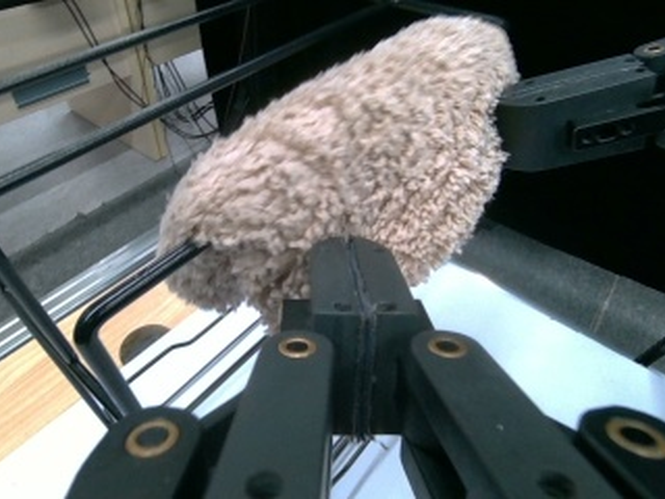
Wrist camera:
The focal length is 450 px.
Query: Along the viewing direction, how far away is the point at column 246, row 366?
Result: ~36.0 cm.
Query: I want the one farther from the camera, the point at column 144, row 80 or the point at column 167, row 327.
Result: The point at column 144, row 80.
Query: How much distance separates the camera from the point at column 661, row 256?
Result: ~116.0 cm.
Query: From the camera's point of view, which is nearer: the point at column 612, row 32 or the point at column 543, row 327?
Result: The point at column 543, row 327.
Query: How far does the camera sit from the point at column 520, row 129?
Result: ~14.1 cm.
